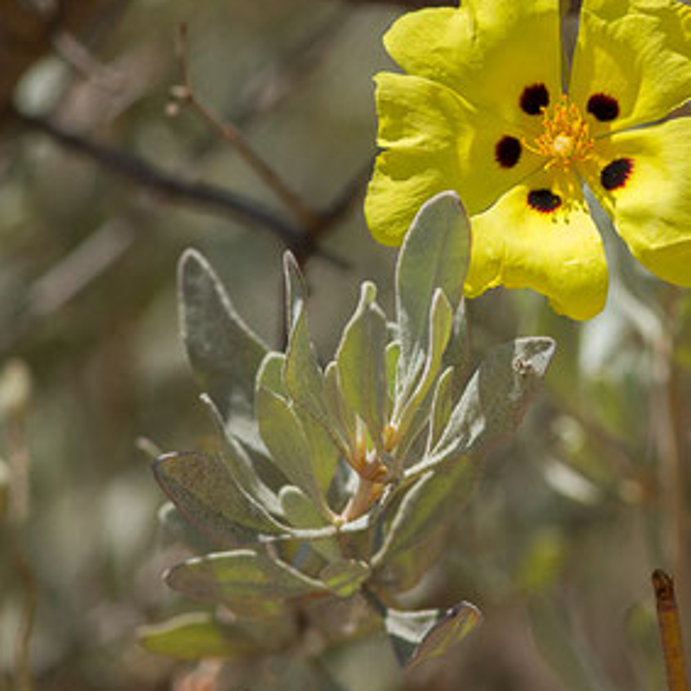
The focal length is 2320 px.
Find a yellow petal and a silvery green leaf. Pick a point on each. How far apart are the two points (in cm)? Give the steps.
Yellow petal: pixel (636, 45), depth ≈ 17.9 cm
Silvery green leaf: pixel (428, 277), depth ≈ 17.2 cm
Offset in the image plane ≈ 2.4 cm
Depth offset = 17.9 - 17.2 = 0.7 cm
Straight-line distance = √(offset in the image plane² + depth offset²) = √(2.4² + 0.7²) = 2.5 cm
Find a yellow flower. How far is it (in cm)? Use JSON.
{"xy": [560, 133], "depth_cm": 18.6}
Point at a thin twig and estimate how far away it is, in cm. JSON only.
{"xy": [164, 179], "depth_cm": 23.6}
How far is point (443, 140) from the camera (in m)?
0.18
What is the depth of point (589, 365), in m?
0.24
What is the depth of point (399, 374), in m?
0.18
